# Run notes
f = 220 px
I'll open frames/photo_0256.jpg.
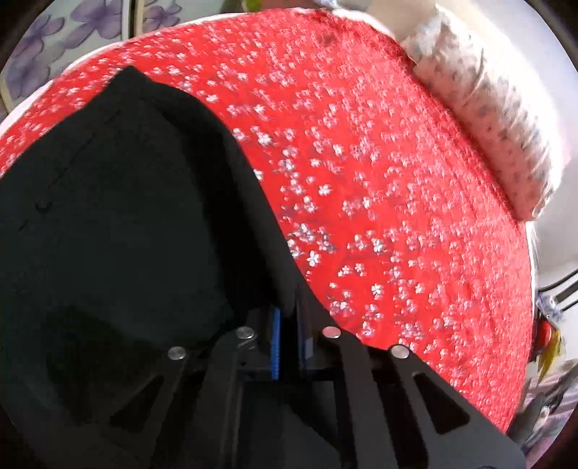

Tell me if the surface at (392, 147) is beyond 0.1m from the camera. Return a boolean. true
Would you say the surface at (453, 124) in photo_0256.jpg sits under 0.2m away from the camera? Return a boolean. false
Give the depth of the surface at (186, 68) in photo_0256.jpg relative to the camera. 0.163m
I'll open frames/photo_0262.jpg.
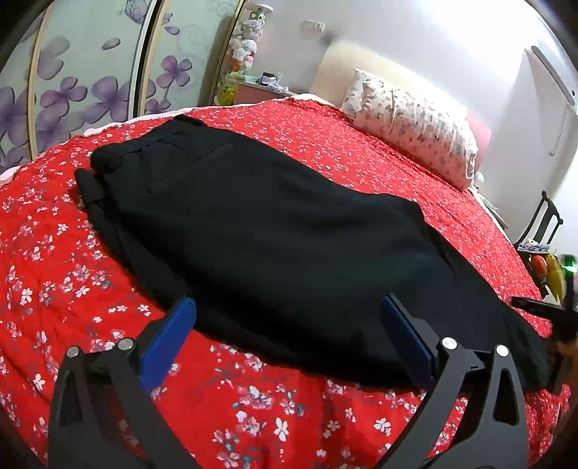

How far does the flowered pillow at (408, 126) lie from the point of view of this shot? 0.820m
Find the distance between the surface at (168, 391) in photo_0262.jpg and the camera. 0.069m
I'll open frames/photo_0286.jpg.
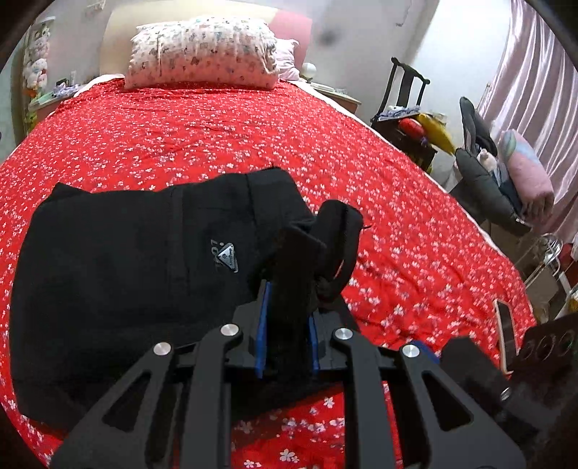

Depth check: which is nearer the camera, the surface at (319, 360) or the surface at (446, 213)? the surface at (319, 360)
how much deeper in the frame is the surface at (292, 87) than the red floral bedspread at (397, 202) 0.659m
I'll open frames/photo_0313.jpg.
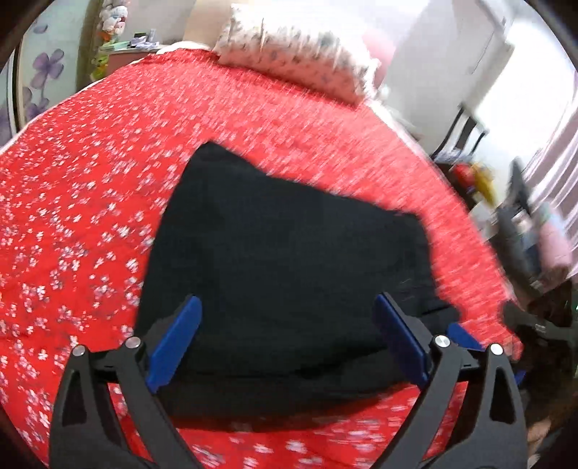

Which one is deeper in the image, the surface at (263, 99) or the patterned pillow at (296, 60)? the patterned pillow at (296, 60)
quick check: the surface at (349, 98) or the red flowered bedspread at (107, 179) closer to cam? the red flowered bedspread at (107, 179)
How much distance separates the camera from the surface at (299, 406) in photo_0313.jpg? 0.120m
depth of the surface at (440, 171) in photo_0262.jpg 0.867m
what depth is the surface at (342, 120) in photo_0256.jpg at 0.221m
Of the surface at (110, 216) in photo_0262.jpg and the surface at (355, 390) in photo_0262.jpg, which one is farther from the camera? the surface at (110, 216) in photo_0262.jpg
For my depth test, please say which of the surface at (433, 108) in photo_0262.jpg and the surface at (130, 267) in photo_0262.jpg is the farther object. the surface at (433, 108) in photo_0262.jpg
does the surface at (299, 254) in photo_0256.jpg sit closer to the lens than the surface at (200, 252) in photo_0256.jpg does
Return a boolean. false
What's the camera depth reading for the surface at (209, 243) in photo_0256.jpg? 0.127m
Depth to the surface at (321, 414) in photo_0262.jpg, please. 0.084m
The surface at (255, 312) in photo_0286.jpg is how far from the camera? 0.086m
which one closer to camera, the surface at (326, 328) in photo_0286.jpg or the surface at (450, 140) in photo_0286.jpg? the surface at (326, 328) in photo_0286.jpg
